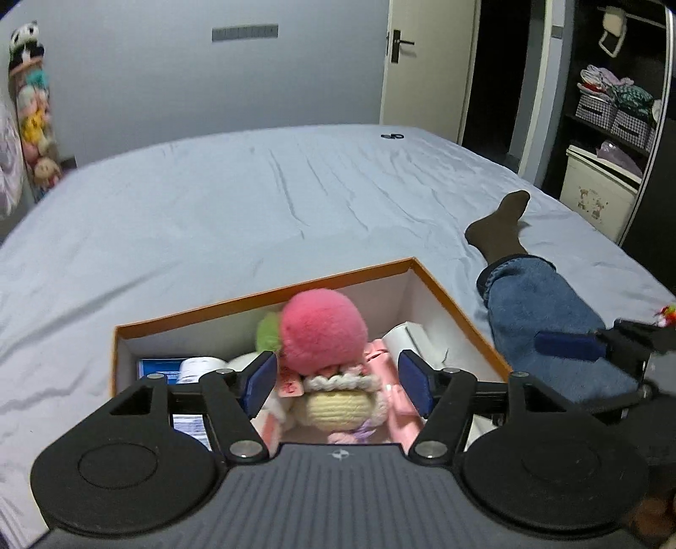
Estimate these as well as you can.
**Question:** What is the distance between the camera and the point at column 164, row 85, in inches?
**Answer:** approx. 59.9 in

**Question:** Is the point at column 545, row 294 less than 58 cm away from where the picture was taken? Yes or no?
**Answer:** yes

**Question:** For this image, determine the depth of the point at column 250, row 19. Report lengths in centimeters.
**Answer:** approx. 147.6 cm

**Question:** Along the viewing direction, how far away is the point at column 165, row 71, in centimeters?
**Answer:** approx. 147.2 cm

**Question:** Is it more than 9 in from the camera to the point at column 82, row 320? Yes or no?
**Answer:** yes

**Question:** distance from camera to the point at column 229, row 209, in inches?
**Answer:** approx. 23.2 in

